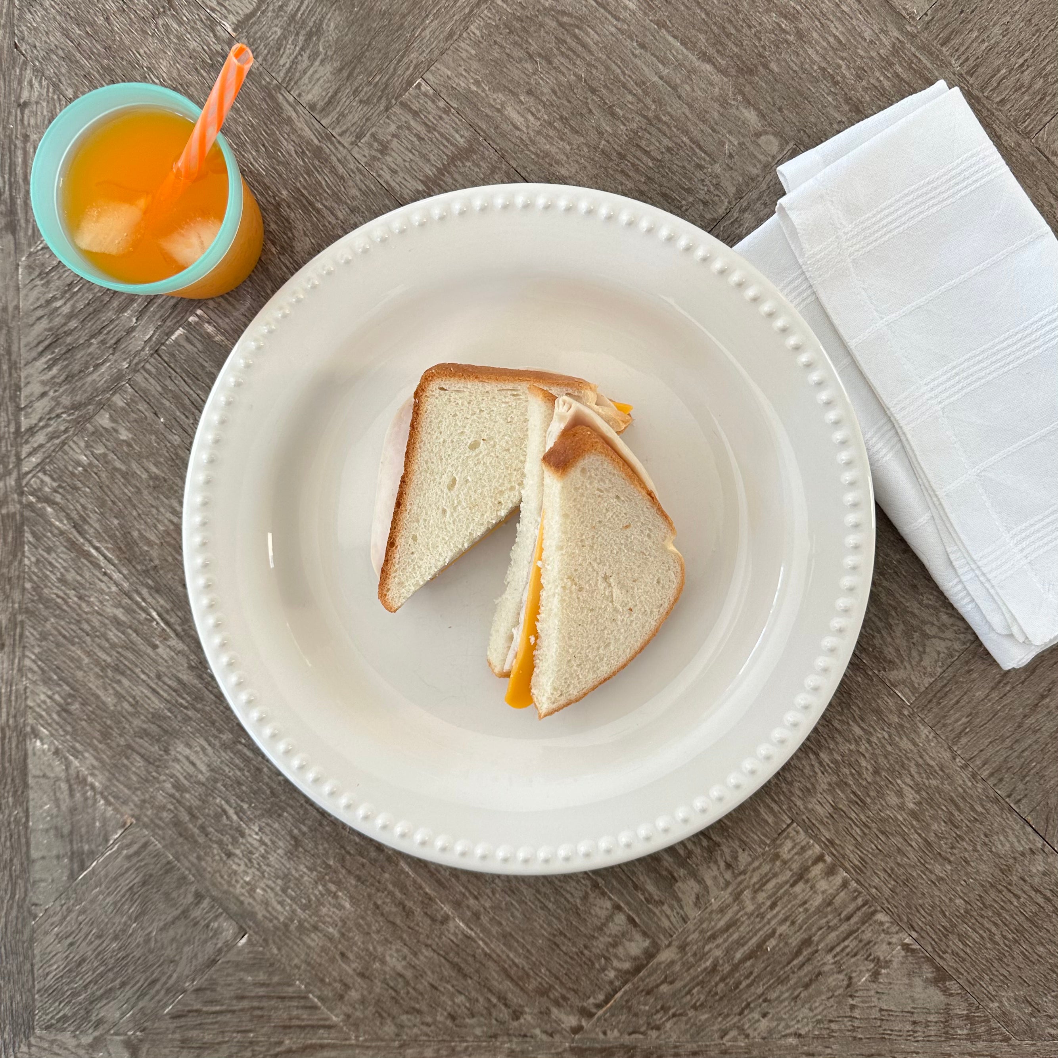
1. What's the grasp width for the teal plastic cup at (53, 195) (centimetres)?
7.3 cm
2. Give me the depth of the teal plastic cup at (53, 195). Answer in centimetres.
38.1 cm
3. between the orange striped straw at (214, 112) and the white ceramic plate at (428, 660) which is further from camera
the white ceramic plate
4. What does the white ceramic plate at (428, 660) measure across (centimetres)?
26.5 cm
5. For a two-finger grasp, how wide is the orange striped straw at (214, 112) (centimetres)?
0.8 cm
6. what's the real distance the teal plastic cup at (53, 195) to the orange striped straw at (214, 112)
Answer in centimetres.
7.9 cm
